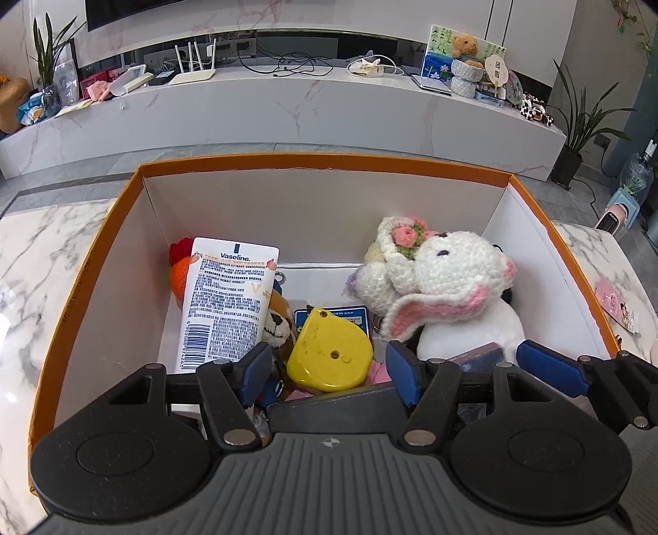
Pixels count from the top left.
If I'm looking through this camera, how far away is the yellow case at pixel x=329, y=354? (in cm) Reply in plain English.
In camera coordinates, the yellow case at pixel x=329, y=354 has a depth of 18.8cm.
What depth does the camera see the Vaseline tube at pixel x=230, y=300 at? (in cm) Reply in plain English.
The depth of the Vaseline tube at pixel x=230, y=300 is 16.2cm.
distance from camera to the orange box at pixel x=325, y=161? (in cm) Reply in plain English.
The orange box at pixel x=325, y=161 has a depth from the camera of 19.8cm.
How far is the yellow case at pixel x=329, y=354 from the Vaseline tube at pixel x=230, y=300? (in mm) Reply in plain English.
Taking depth into account, the yellow case at pixel x=329, y=354 and the Vaseline tube at pixel x=230, y=300 are 70mm apart.
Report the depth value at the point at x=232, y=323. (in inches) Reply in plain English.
From the lens, the point at x=232, y=323 is about 6.0in away.
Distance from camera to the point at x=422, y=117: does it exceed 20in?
Yes.
